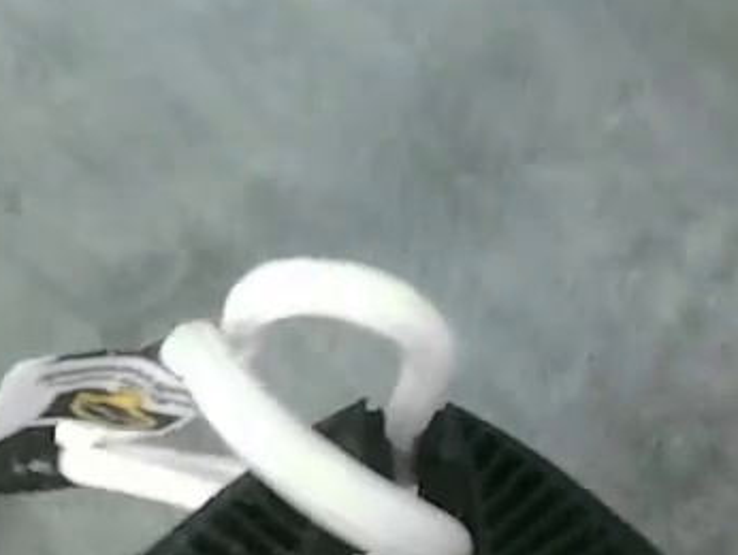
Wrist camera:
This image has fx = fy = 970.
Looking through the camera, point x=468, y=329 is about 21.1cm away.
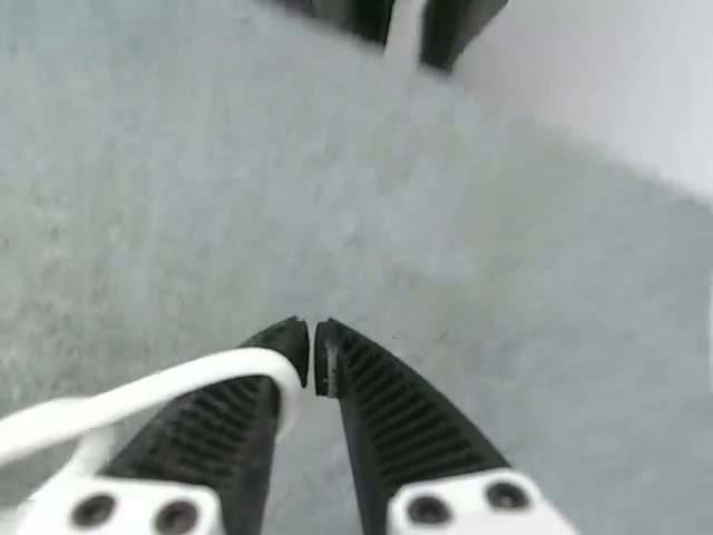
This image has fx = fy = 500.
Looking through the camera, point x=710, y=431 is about 40.6cm away.
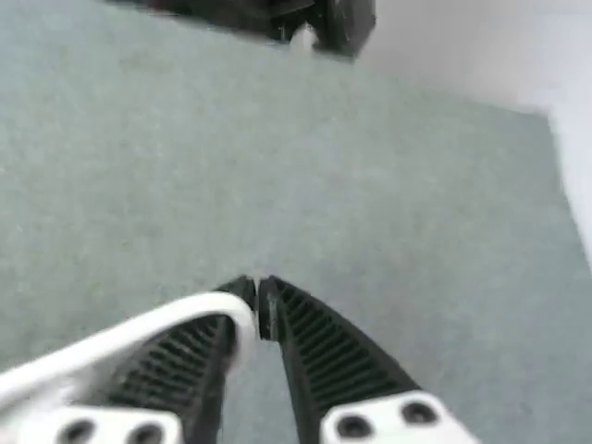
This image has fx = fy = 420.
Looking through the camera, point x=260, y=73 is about 41.9cm away.
